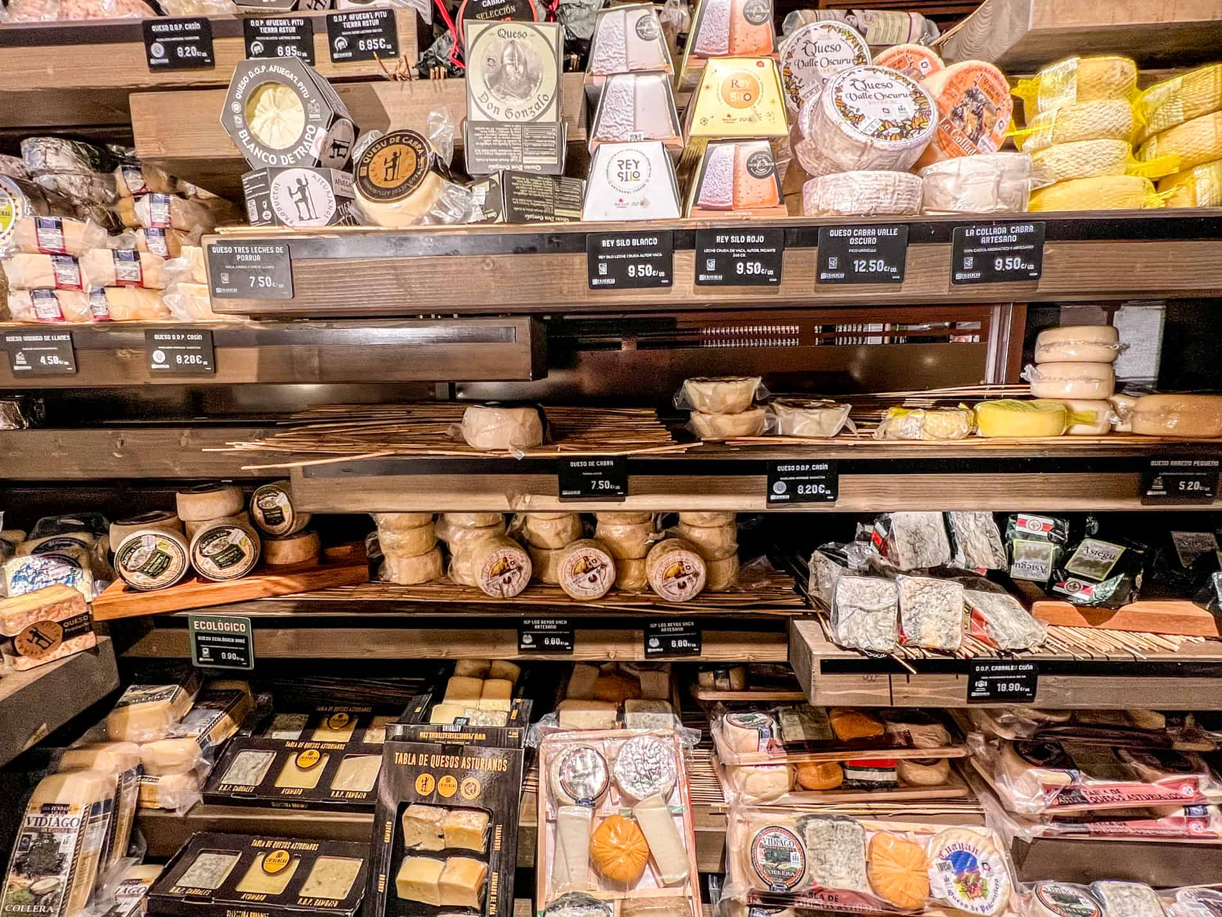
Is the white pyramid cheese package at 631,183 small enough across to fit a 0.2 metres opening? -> Yes.
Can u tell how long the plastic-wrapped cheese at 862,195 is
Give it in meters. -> 0.121
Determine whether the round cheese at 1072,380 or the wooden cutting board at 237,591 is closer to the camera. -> round cheese
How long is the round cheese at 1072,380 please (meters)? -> 0.099
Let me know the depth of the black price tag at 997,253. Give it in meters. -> 0.717
